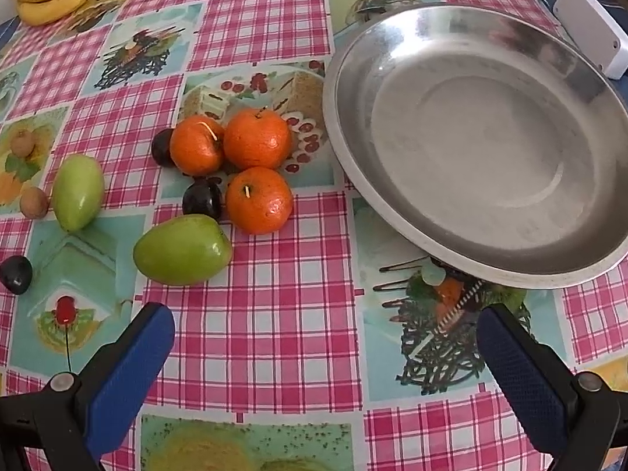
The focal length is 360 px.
Would cropping away the right half of this picture keep the part of the steel plate at (488, 147) in view?
Options: no | yes

no

The steel plate at (488, 147) should sit in the middle of the final image. Trimming is not allowed, only adding canvas: which side, right or left?
Options: right | left

right

